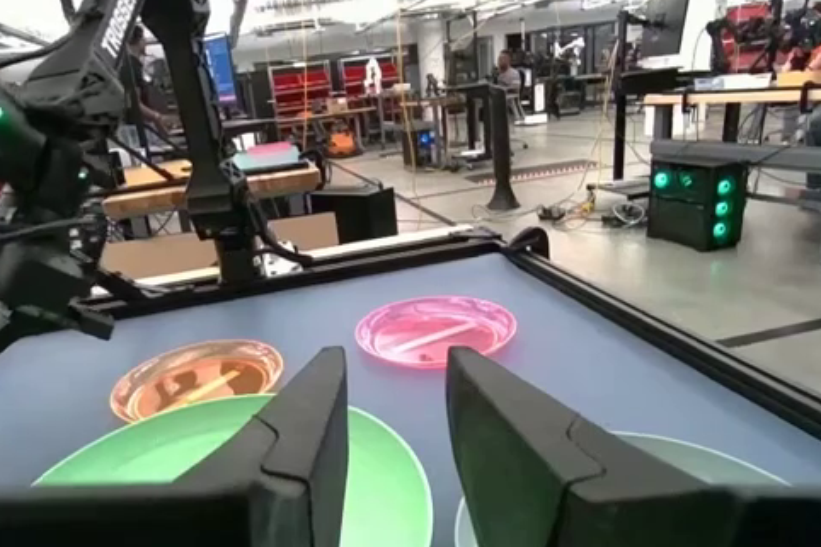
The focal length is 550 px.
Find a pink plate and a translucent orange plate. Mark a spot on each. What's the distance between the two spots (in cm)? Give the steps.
Pink plate: pixel (407, 333), depth: about 58.8 cm
Translucent orange plate: pixel (215, 368), depth: about 54.5 cm
Gap across the image: about 19.8 cm
Depth gap = 58.8 - 54.5 = 4.3 cm
Straight-line distance = sqrt(gap across the image^2 + depth gap^2) = sqrt(19.8^2 + 4.3^2) = 20.3 cm
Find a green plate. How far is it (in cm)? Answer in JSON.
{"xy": [150, 450], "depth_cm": 39.7}
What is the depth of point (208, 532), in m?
0.035
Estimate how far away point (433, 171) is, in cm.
510.9
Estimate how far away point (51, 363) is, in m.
0.636
